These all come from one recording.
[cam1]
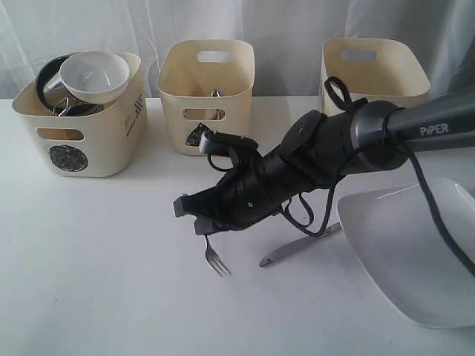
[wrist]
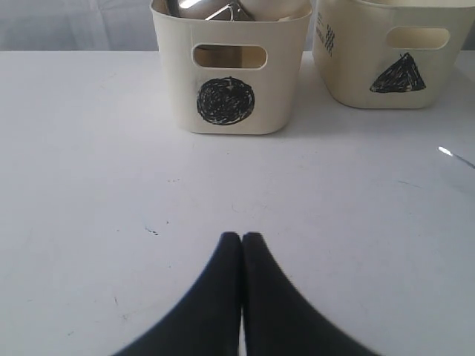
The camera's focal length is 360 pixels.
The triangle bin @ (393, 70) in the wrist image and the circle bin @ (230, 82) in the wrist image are 22 centimeters apart.
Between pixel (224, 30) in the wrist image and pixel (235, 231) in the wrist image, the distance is 19 centimeters.
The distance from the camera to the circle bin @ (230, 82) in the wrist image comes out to 39 centimeters.
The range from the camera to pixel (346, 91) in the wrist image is 51 centimeters.
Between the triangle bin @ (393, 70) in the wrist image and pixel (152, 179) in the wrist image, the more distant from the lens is the triangle bin @ (393, 70) in the wrist image.
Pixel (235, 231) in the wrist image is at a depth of 33 centimeters.
